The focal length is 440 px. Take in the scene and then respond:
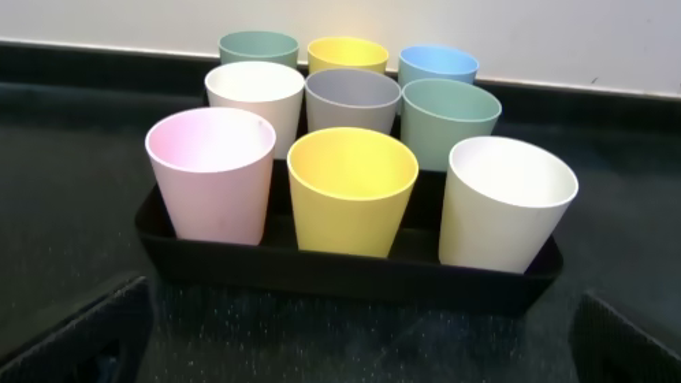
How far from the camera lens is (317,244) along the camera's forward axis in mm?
267

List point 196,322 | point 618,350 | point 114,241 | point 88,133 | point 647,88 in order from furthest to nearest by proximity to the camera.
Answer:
point 647,88 → point 88,133 → point 114,241 → point 196,322 → point 618,350

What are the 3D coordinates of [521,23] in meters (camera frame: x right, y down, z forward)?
(0.182, -0.169, 0.438)

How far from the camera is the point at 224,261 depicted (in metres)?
0.270

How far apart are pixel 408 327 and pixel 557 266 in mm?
97

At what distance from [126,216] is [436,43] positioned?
33.3 cm

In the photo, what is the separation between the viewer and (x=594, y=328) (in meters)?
0.082

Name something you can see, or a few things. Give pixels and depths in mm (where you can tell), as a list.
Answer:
- tray (349,276): 275 mm
- yellow cup (352,189)
- white cup (505,204): 236 mm
- pink cup (208,175): 241 mm

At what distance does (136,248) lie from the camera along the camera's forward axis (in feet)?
1.006

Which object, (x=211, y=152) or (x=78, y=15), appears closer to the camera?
(x=211, y=152)

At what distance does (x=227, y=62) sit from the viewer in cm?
38.3

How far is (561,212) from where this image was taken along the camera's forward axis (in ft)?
0.799

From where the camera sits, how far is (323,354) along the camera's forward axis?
0.254 metres

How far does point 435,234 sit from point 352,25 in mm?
233

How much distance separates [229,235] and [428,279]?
12.6 centimetres

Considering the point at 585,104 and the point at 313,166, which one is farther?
the point at 585,104

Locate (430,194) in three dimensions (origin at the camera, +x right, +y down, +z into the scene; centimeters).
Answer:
(6.7, 0.2, 33.2)

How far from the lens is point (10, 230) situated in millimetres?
309
